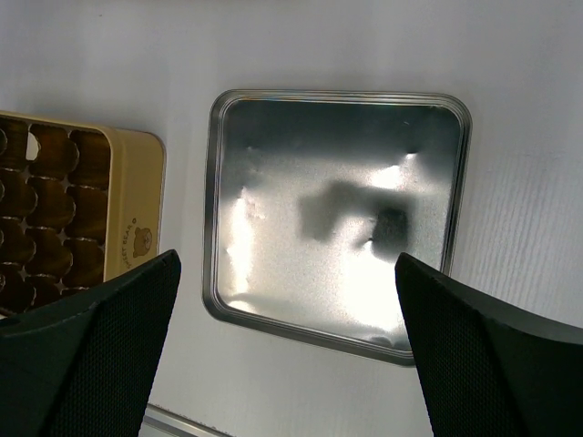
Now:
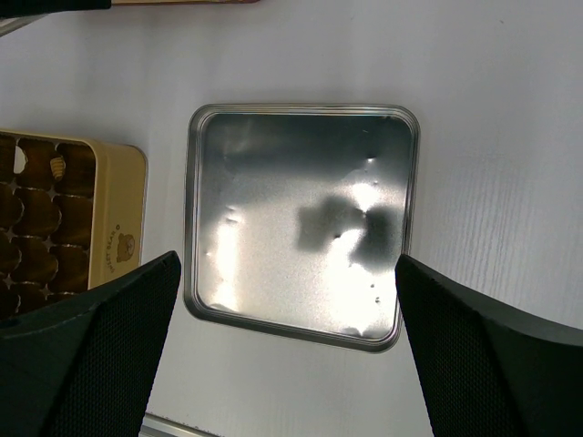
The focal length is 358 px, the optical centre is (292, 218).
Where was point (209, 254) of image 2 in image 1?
[229, 251]
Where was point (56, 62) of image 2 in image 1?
[70, 41]
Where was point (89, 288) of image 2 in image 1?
[104, 282]
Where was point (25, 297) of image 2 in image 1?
[41, 289]
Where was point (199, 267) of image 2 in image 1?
[219, 264]
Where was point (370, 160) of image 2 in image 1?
[411, 156]
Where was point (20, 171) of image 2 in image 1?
[33, 159]
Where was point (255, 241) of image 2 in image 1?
[279, 240]
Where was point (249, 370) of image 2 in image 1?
[269, 375]
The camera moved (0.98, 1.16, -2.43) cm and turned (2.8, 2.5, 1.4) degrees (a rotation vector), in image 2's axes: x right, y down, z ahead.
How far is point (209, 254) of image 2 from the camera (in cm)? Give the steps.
In image 1: (229, 251)
Lens distortion: small
Corrected for the turn = (229, 251) rotated by (-2.8, -2.5, -1.4) degrees = (213, 271)
Disparity in y = 271 - 254 = 17 px
Pixels from centre = 271 - 218 = 53 px
Depth = (focal length × move down - pixels from centre × move ahead) / disparity = (358 × 1.16 - 53 × (-2.43)) / 17 = (415.28 - (-128.79)) / 17 = 544.07 / 17 = 32.0 cm
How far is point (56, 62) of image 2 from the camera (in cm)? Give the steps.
In image 1: (70, 41)
Lens distortion: small
Corrected for the turn = (70, 41) rotated by (-2.8, -2.5, -1.4) degrees = (49, 63)
Disparity in x = 49 - 56 = -7 px, too small to triangulate
Estimated depth ≈ 34.9 cm
